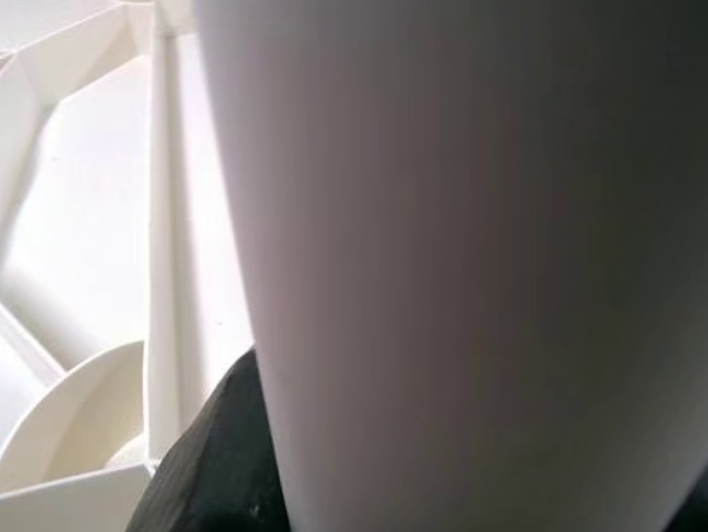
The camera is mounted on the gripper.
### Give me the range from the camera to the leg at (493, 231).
1.8 inches.

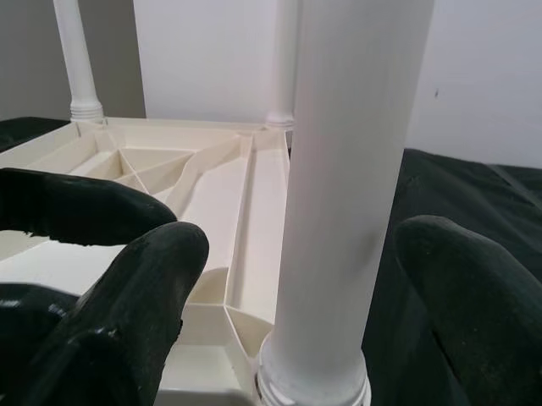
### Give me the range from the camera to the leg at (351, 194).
3.9 inches.

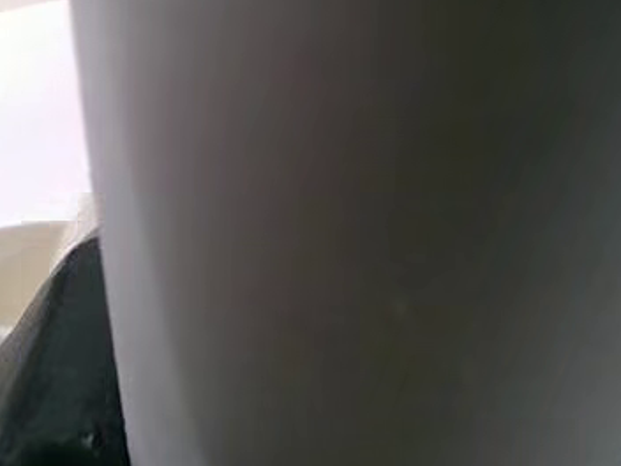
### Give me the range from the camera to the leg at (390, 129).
2.0 inches.

